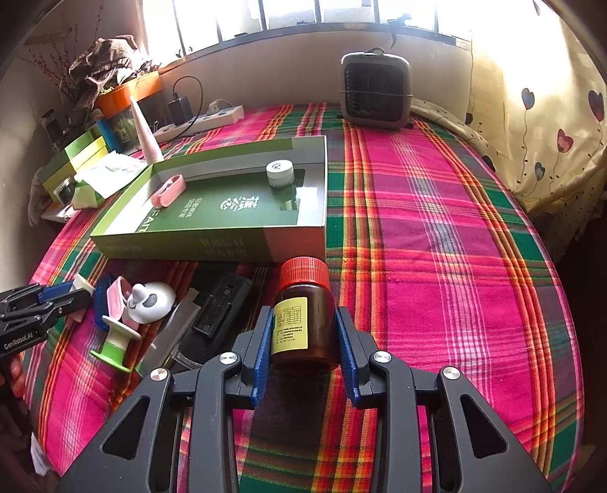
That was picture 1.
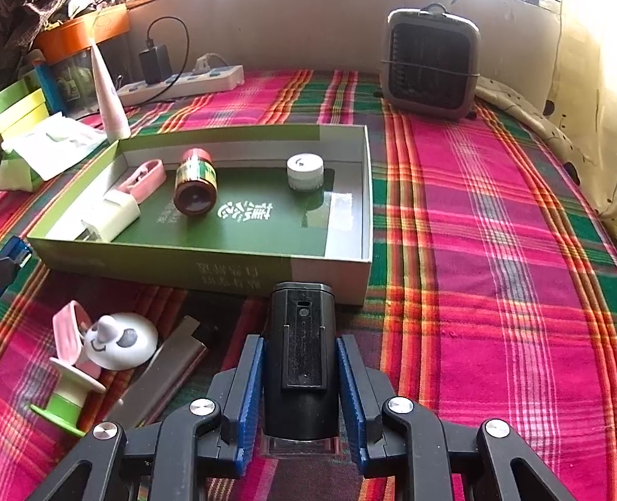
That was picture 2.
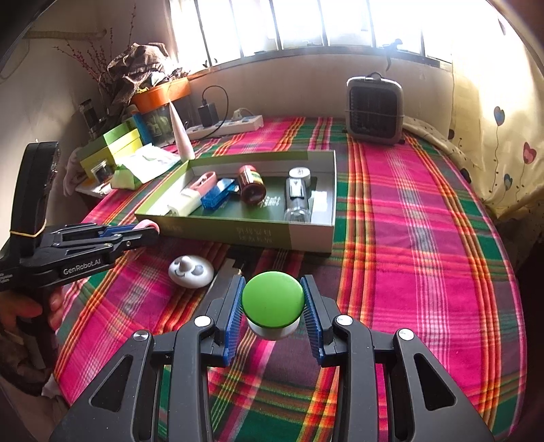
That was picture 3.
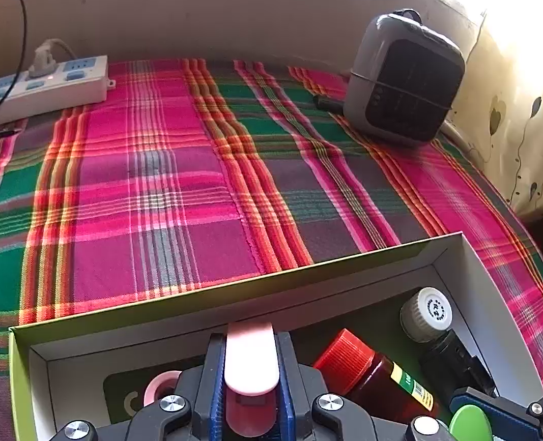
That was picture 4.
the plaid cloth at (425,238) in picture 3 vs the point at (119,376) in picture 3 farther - the plaid cloth at (425,238) in picture 3
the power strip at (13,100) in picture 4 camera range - 19.6 centimeters
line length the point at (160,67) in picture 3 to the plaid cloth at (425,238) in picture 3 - 89.8 centimeters
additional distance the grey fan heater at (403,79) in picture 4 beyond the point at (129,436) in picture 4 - 20.5 centimeters
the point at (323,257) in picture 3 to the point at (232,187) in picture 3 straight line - 15.7 centimeters
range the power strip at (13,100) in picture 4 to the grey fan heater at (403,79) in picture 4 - 35.9 centimeters
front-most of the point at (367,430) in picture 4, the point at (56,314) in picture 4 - the point at (367,430) in picture 4
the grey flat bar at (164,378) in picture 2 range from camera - 13.3 centimeters
